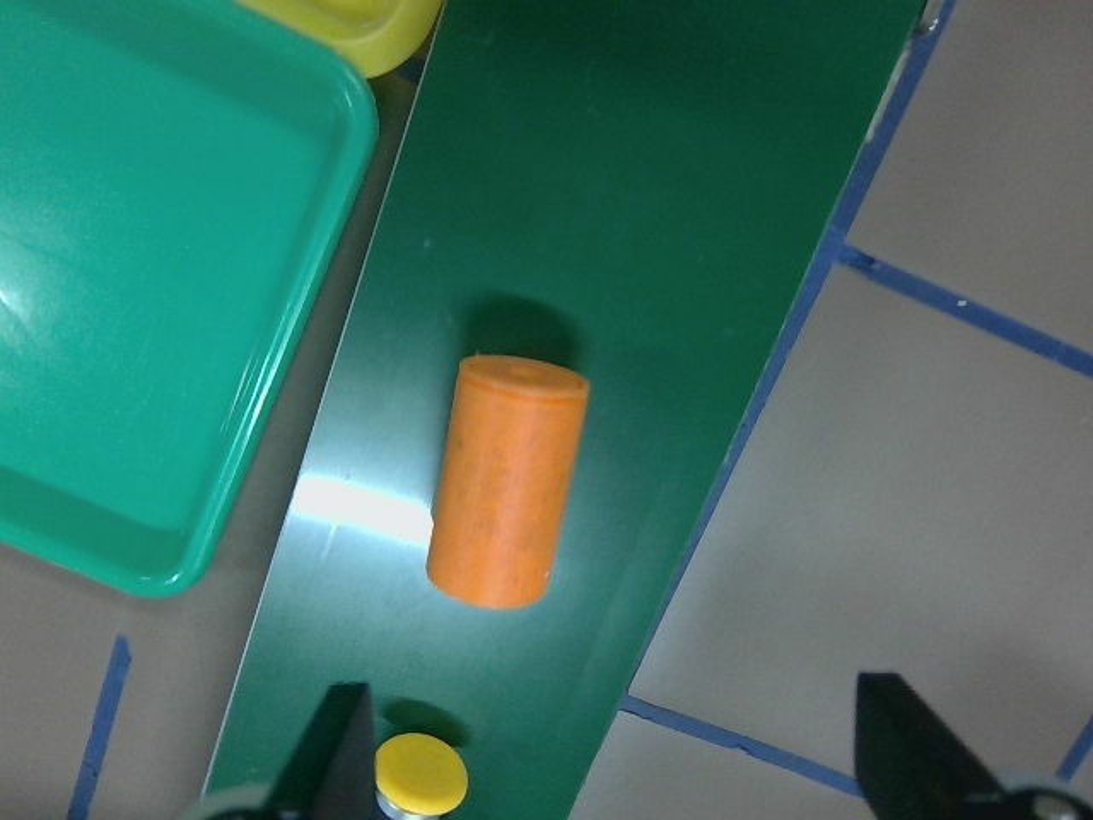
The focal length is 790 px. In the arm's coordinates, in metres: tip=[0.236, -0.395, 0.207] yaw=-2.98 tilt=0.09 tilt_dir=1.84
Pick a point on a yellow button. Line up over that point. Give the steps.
Yellow button: at (419, 769)
Going straight down, the gripper lands at: (577, 487)
Error right in the image ≈ -0.065 m
Error up in the image ≈ -0.112 m
Image right, in the arm's axes = (cos(yaw), sin(yaw)) = (cos(-2.98), sin(-2.98)) = (-0.987, -0.161)
Image up, in the arm's axes = (-sin(yaw), cos(yaw)) = (0.161, -0.987)
Move = error right * image right + error up * image up = -0.065 * (-0.987, -0.161) + (-0.112) * (0.161, -0.987) = (0.046, 0.121) m
Goal = tip + move = (0.236, -0.395) + (0.046, 0.121) = (0.282, -0.274) m
Length of the move = sqrt(0.046^2 + 0.121^2) = 0.129 m
Already lined up (within 0.02 m)? 0.129 >= 0.02, so no
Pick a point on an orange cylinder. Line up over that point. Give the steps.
Orange cylinder: at (518, 409)
Going straight down, the gripper lands at: (577, 487)
Error right in the image ≈ -0.021 m
Error up in the image ≈ 0.039 m
Image right, in the arm's axes = (cos(yaw), sin(yaw)) = (cos(-2.98), sin(-2.98)) = (-0.987, -0.161)
Image up, in the arm's axes = (-sin(yaw), cos(yaw)) = (0.161, -0.987)
Move = error right * image right + error up * image up = -0.021 * (-0.987, -0.161) + 0.039 * (0.161, -0.987) = (0.027, -0.035) m
Goal = tip + move = (0.236, -0.395) + (0.027, -0.035) = (0.263, -0.430) m
Length of the move = sqrt(0.027^2 + (-0.035)^2) = 0.044 m
Already lined up (within 0.02 m)? 0.044 >= 0.02, so no
